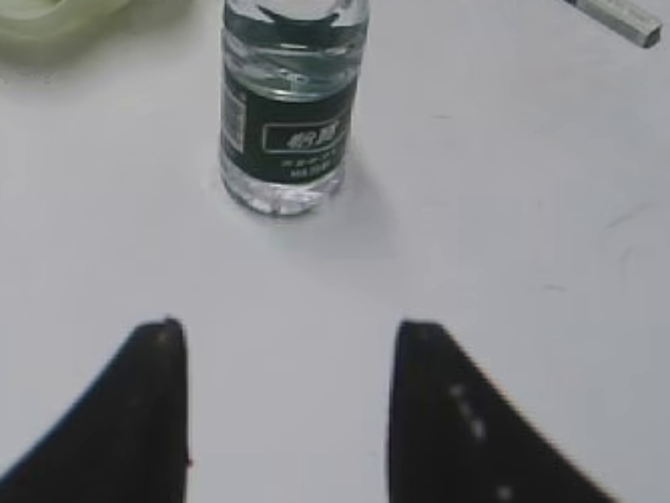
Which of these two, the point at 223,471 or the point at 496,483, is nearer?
the point at 496,483

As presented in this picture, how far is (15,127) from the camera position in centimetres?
46.5

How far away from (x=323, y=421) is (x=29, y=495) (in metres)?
0.32

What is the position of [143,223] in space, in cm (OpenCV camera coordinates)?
(-8.6, -1.2, 44.0)

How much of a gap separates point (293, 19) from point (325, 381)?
14.5cm

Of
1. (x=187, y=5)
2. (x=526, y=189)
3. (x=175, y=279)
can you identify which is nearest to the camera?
(x=175, y=279)

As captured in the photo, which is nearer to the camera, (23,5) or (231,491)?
(231,491)

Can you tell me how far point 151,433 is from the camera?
9.5 centimetres

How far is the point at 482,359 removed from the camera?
0.42 metres

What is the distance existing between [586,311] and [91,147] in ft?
0.78

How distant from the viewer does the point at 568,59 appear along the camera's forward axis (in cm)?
53.3

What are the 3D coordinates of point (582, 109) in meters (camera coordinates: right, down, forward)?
(0.127, -0.073, 0.511)

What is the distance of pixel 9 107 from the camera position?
1.550 feet

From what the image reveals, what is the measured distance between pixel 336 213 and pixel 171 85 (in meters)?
0.11

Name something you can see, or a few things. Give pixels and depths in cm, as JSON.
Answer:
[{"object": "bottle", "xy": [295, 43], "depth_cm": 36.7}]

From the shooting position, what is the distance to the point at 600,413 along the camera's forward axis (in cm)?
41.0

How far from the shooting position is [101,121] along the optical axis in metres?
0.47

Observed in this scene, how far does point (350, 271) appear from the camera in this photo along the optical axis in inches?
17.20
